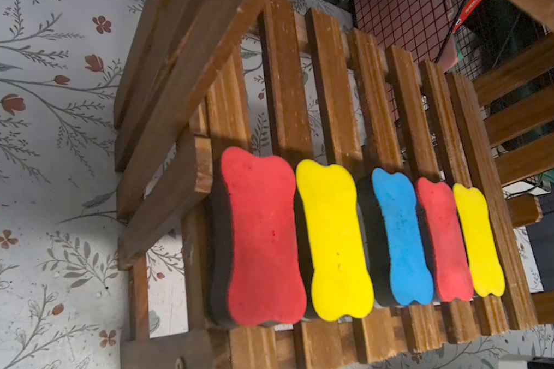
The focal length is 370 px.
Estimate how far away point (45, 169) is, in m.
0.27
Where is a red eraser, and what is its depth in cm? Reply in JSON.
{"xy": [453, 280], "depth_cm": 20.8}
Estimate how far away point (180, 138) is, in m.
0.18
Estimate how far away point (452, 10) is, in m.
0.40
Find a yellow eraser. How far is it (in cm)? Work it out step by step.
Position in the image: (340, 287)
Edge pixels: (326, 166), (344, 315)
Size in the image = √((344 − 326)² + (315 − 166)²) = 150 px
Real size ≈ 6.6 cm
Depth = focal length × real size / size in the image = 370 × 6.6 / 150 = 16.3 cm
